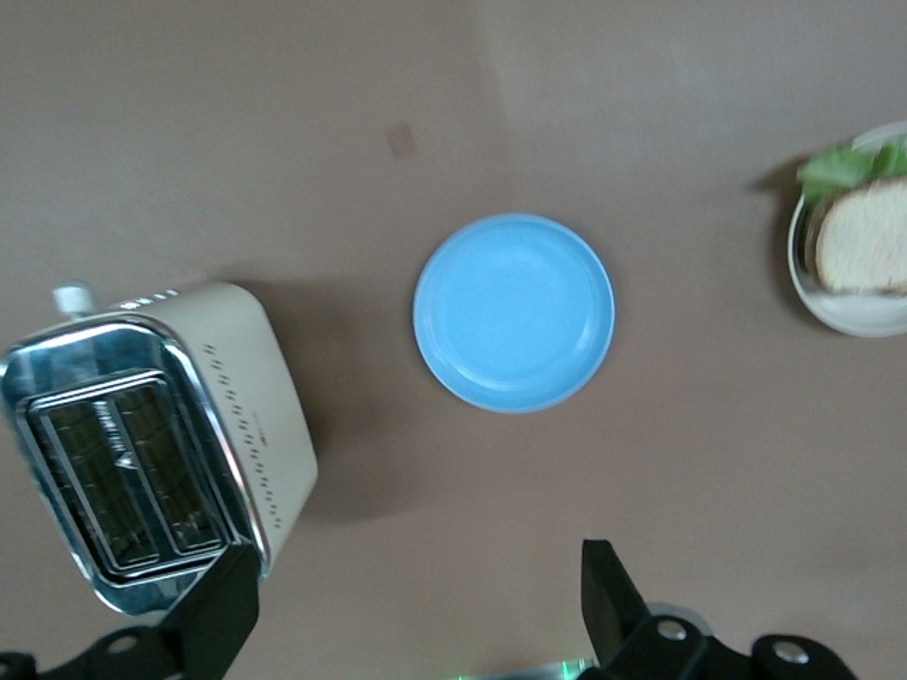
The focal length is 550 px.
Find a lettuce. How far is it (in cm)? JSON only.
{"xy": [839, 169], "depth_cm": 50.5}
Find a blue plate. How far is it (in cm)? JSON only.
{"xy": [515, 296], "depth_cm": 55.5}
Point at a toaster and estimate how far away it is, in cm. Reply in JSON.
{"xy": [156, 411], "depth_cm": 42.3}
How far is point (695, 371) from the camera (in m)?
0.584
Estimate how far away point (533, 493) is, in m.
0.620
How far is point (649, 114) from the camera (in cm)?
51.9
